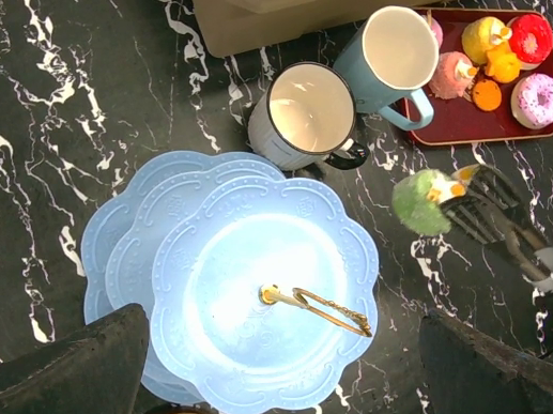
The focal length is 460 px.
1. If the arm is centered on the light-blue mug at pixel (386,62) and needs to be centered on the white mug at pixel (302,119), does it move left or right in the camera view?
left
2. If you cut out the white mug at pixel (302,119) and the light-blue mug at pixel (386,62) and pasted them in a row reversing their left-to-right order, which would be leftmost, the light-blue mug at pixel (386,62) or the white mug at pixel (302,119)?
the light-blue mug
